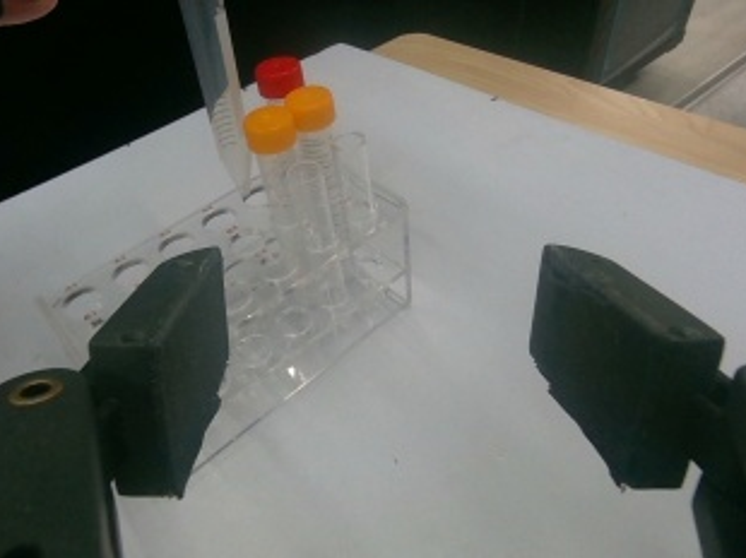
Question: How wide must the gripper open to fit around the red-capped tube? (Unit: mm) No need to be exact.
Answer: Approximately 20 mm.

